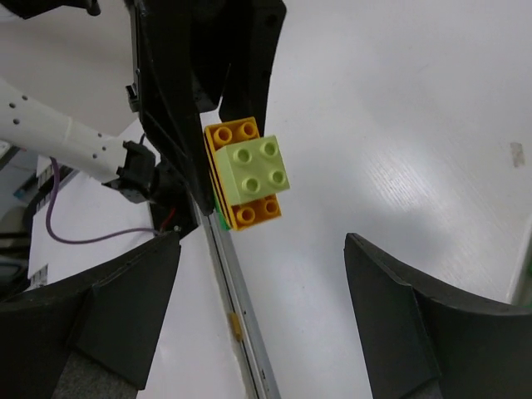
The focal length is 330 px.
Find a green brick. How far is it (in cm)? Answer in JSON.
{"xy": [250, 166], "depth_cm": 17.3}
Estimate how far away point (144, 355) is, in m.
0.111
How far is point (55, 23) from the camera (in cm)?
60.2
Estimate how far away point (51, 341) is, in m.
0.066
